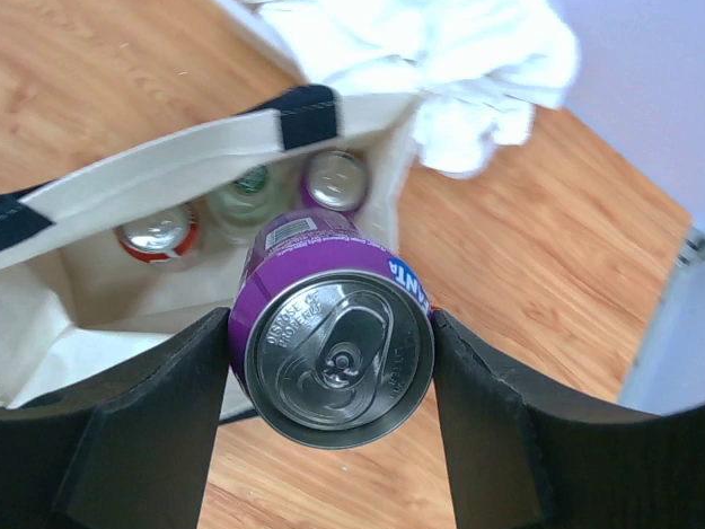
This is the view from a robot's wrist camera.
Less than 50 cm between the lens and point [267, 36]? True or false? true
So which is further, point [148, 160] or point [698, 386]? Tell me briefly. Seen from the camera, of point [148, 160] and point [698, 386] the further one is point [698, 386].
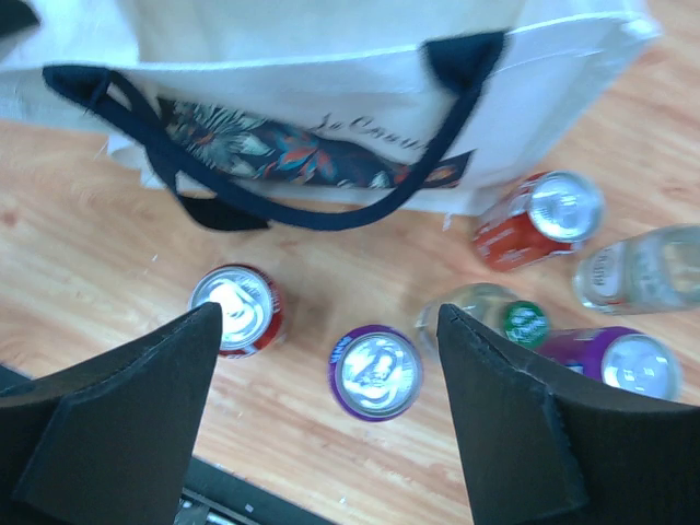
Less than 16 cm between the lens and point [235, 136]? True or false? false
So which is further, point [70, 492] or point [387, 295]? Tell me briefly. Seen from the camera, of point [70, 492] and point [387, 295] the further one is point [387, 295].
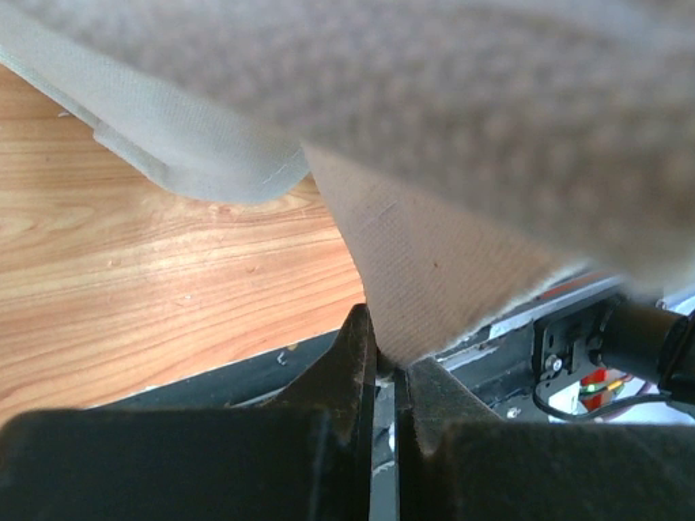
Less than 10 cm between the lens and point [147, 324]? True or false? false
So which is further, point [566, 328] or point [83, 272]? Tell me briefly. Seen from the camera, of point [566, 328] and point [83, 272] the further one is point [566, 328].
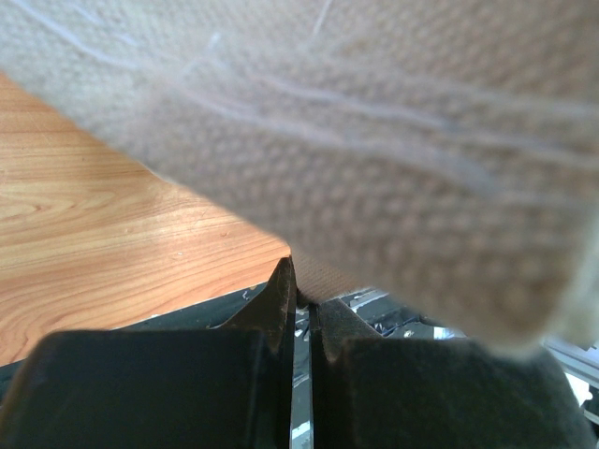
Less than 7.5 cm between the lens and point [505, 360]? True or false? true
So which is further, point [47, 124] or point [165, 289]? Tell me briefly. Seen from the camera, of point [47, 124] and point [165, 289] the further one is point [165, 289].
